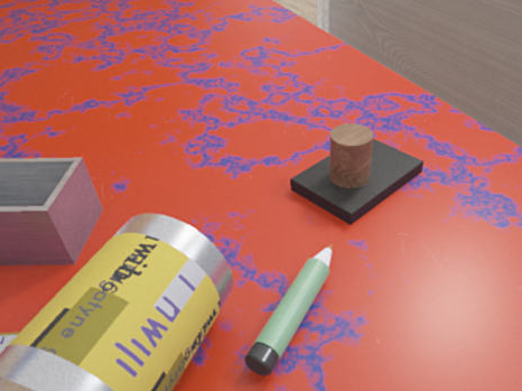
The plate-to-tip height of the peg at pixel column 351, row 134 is 4 centimeters.
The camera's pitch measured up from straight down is 52°.
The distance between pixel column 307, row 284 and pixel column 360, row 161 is 10 centimeters.
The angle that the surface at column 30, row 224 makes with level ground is 90°.
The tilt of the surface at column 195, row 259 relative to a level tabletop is 46°.
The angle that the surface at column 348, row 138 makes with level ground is 0°.
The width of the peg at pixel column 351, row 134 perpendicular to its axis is 3 centimeters.
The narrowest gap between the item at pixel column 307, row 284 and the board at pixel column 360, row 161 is 3 centimeters.
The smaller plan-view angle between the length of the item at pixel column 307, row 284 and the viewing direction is 33°.
